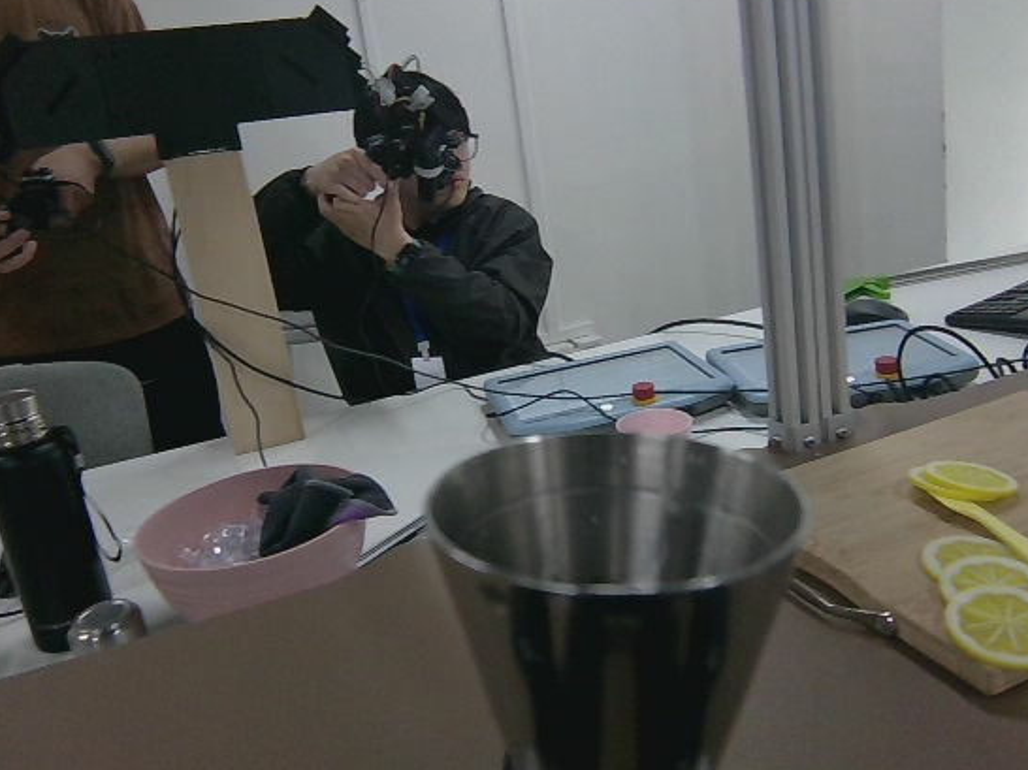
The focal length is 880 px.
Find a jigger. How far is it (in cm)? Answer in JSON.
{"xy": [616, 563], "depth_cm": 13.0}
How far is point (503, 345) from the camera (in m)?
1.449
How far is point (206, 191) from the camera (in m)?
1.091
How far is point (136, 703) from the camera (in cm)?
50.9
